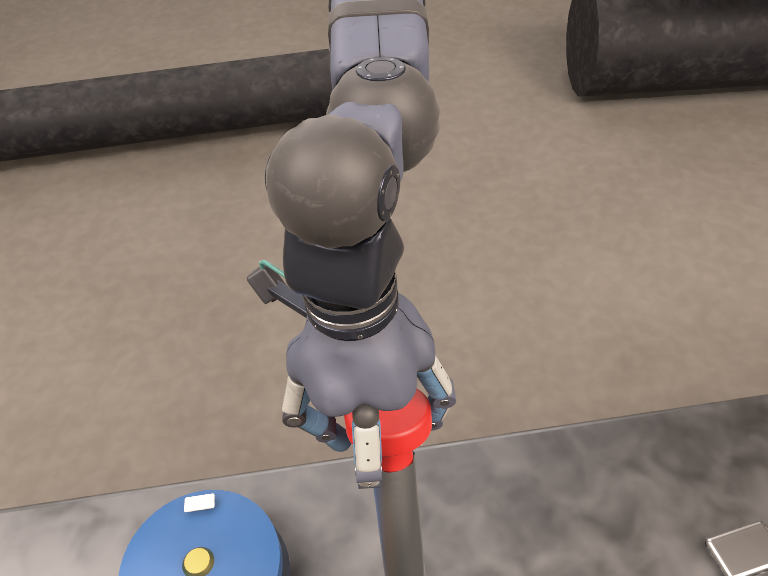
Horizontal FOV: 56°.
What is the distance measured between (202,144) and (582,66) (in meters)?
1.55

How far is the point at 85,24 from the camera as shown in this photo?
11.721ft

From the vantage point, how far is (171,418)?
201.3 centimetres

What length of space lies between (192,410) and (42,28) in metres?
2.53

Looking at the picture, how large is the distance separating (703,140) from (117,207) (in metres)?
2.22

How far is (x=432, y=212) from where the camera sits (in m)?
2.54

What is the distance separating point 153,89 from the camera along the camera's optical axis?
8.657 ft

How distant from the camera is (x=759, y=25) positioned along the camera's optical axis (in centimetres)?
264.7

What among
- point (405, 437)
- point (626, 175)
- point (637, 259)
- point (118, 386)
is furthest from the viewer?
point (626, 175)

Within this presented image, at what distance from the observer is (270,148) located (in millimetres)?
2826

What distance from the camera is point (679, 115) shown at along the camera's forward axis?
285.2 cm

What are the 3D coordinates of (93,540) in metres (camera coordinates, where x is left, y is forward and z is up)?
(0.361, 0.891, -0.314)

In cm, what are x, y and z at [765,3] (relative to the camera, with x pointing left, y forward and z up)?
(-140.8, 264.2, 105.0)

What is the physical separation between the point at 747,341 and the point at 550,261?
0.63 meters

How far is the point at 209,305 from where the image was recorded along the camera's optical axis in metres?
2.29

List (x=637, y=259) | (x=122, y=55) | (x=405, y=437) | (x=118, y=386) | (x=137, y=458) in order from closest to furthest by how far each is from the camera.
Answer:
1. (x=405, y=437)
2. (x=137, y=458)
3. (x=118, y=386)
4. (x=637, y=259)
5. (x=122, y=55)

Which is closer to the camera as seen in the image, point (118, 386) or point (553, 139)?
point (118, 386)

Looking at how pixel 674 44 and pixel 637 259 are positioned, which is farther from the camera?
pixel 674 44

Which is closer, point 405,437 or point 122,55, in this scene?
point 405,437

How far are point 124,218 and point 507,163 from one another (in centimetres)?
142.5

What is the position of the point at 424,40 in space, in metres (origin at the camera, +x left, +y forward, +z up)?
(-0.025, 0.445, 0.154)

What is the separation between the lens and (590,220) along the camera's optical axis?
2473 mm

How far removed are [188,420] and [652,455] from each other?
4.616 feet
